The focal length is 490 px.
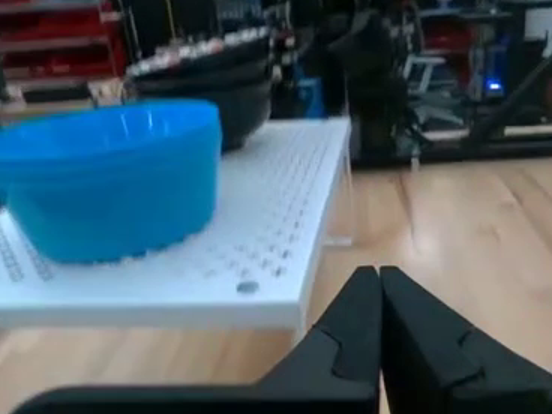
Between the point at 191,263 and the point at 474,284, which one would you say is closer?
the point at 191,263

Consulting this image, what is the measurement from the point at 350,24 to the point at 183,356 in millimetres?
412

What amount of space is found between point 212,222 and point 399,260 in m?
0.26

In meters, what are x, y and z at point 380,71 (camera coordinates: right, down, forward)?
(0.151, -0.195, 0.685)

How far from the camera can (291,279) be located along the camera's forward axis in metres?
0.21

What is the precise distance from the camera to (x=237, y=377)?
37.8 cm

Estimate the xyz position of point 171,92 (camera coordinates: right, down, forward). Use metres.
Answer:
(-0.073, -0.082, 0.358)

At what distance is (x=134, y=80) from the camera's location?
0.37 meters

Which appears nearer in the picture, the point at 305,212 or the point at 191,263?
the point at 191,263

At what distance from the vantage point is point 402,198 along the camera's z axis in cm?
61.9

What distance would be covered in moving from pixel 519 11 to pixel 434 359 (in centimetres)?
391.5

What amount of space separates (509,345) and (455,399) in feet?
1.10

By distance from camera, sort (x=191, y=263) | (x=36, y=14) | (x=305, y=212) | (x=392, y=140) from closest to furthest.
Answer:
1. (x=191, y=263)
2. (x=305, y=212)
3. (x=392, y=140)
4. (x=36, y=14)

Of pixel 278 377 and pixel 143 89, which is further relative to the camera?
pixel 143 89

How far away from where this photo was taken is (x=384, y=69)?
26.88 inches

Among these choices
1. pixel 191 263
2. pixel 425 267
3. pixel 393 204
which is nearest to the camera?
pixel 191 263

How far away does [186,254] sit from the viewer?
0.25 meters

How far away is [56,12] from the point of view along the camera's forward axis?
3604mm

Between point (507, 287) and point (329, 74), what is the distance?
34.5 cm

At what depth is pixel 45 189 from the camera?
22.6 cm

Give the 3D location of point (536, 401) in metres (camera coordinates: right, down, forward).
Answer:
(0.021, 0.016, 0.037)

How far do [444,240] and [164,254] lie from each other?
1.128ft

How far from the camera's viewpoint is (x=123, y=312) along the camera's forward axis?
8.44 inches
